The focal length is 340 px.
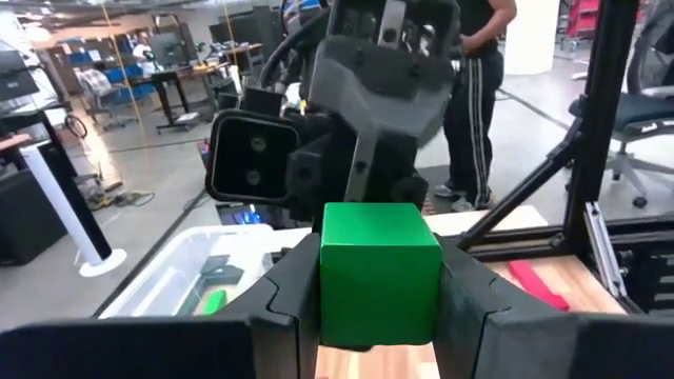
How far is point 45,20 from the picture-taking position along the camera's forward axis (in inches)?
153.42

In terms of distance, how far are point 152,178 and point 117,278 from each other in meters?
1.874

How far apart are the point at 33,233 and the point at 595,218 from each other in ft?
11.599

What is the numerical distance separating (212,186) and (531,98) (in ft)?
16.447

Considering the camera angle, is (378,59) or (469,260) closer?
(469,260)

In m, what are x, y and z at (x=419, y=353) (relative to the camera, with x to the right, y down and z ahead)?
(0.119, 0.237, 0.500)

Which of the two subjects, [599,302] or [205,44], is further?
[205,44]

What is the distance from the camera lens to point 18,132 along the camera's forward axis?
10.142 ft

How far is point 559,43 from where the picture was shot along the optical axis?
4.825m

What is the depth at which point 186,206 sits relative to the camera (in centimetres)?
309.9

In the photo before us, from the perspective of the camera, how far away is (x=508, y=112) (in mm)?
4012

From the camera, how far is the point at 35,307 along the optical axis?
213.3 cm

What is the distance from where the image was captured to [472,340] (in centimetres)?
6.8

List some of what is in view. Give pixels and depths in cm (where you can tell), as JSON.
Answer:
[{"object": "green cube", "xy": [380, 271], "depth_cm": 7.7}, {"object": "person", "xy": [479, 95]}]

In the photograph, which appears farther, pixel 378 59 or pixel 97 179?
pixel 97 179

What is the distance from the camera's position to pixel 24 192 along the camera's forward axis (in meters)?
2.609

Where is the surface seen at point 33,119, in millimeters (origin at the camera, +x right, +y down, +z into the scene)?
(-2927, -698, 3230)

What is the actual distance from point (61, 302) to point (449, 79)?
279.4 centimetres
